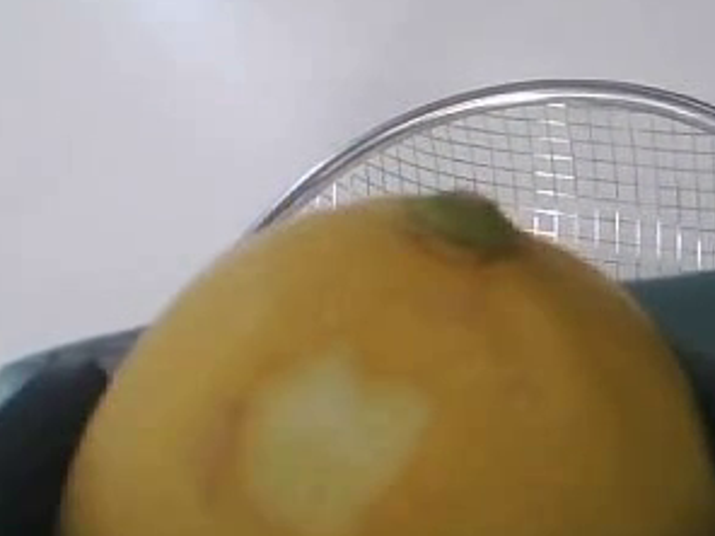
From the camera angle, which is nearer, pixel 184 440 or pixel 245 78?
pixel 184 440

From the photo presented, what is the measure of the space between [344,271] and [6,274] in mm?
390

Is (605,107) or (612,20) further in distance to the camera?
(612,20)

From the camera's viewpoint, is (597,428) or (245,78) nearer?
(597,428)

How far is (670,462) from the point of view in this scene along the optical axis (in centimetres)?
8.9

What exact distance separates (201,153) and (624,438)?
0.380 metres

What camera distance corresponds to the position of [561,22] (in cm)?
42.7

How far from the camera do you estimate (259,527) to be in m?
0.081

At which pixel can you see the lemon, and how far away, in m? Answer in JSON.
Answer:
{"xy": [394, 488], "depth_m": 0.080}

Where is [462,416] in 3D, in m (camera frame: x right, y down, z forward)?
(0.007, 0.010, 0.083)

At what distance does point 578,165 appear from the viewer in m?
0.340

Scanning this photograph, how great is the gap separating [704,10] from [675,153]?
0.107m

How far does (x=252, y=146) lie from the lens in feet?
1.468

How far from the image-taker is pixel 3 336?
17.41 inches

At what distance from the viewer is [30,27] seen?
53.2cm

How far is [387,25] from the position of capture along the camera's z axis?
456 mm

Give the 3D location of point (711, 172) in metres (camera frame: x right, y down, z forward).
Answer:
(0.095, -0.026, 0.318)

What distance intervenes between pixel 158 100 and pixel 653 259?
226 millimetres
